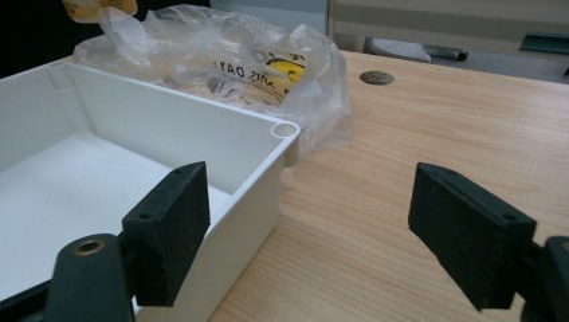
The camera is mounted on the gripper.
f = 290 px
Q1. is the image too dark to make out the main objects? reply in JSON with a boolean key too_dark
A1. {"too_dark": false}

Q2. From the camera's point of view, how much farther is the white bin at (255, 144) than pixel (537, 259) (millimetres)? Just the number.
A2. 152

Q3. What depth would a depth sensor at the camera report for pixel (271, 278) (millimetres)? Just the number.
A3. 196

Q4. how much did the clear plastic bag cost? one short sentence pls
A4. I can't tell what the bag cost from a photo.

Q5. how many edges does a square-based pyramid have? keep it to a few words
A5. 8 edges

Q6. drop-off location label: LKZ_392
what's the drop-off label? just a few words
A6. LKZ_392

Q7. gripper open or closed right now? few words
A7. open, jaws apart

